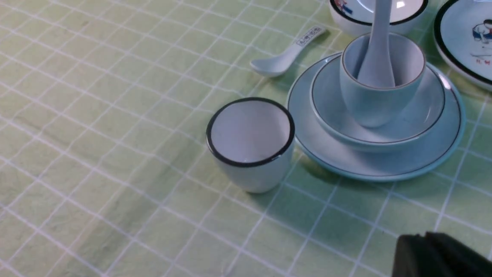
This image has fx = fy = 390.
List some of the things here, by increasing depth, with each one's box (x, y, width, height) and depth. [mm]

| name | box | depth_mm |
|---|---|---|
| white cup | [339, 33, 87, 95] | 359 |
| white spoon | [357, 0, 38, 88] | 367 |
| white cup | [206, 97, 89, 96] | 374 |
| white plate | [310, 56, 135, 96] | 378 |
| white plate | [288, 54, 178, 128] | 379 |
| white spoon | [250, 26, 76, 51] | 474 |

